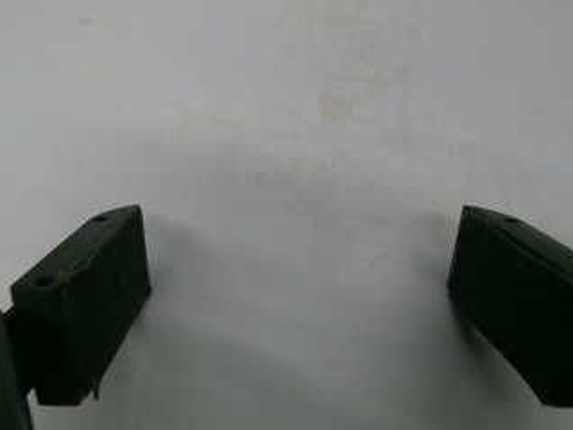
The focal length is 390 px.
Query: At what distance from the camera does the surface at (249, 246) appear?
a) 12 centimeters
b) 6 centimeters
c) 3 centimeters
Result: a
Query: Along the viewing direction, how far away is the surface at (557, 409)?
a) 9 centimeters
b) 1 centimeter
c) 3 centimeters
d) 5 centimeters
Result: a
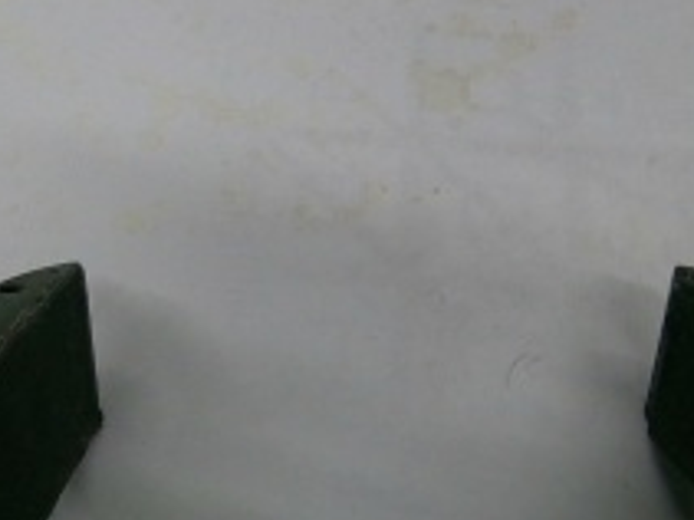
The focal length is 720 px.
Query: At what distance from the camera does the surface at (570, 264) appear?
a) 13 centimeters
b) 7 centimeters
c) 25 centimeters
d) 47 centimeters
Result: a
Query: Along the viewing direction, how far away is the surface at (422, 245)?
a) 27 centimeters
b) 7 centimeters
c) 3 centimeters
d) 13 centimeters
Result: d
